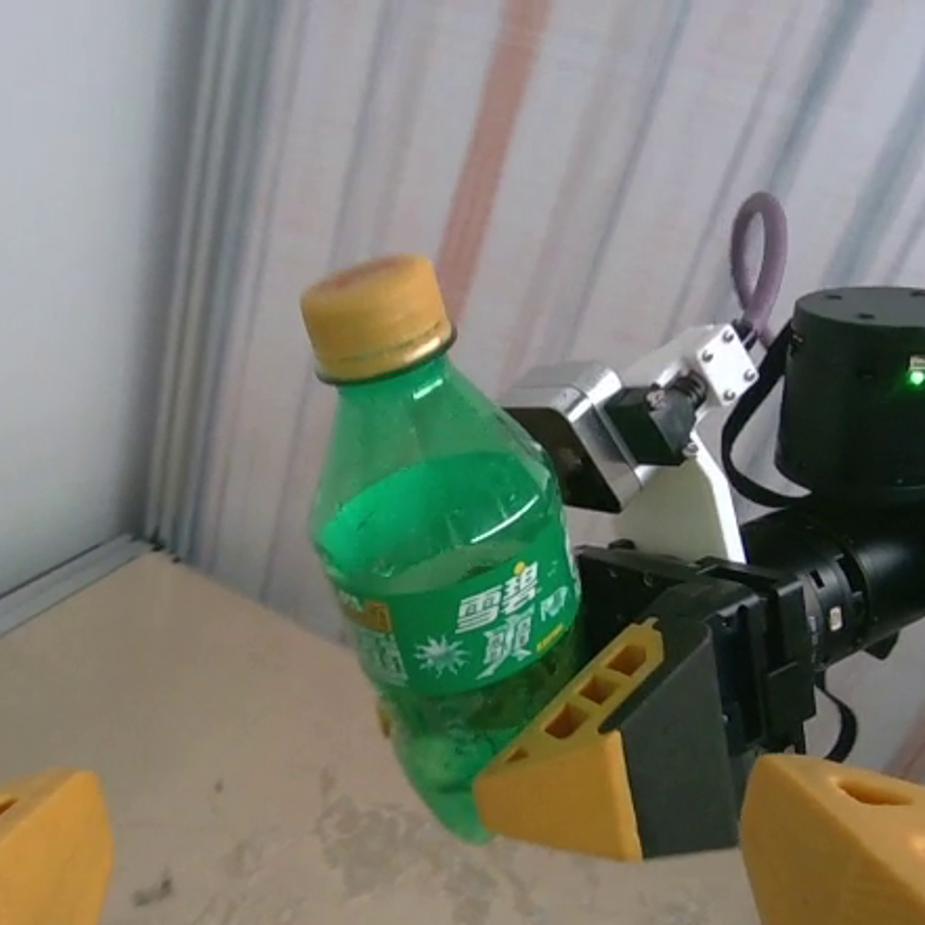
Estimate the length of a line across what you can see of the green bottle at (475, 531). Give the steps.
True span ~ 5.6 cm
Opposite edges: (335, 587), (559, 498)
Apparent span = sqrt((559 - 335)**2 + (587 - 498)**2) = 241 px
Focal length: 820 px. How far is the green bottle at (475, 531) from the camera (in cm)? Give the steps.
Depth = focal length * true span / apparent span = 820 * 5.6 / 241 = 19.1 cm
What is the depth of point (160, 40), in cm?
73.4
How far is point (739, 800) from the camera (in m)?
0.215
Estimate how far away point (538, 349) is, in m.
0.723
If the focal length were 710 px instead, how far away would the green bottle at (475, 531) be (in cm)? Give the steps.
Depth = focal length * true span / apparent span = 710 * 5.6 / 241 = 16.5 cm
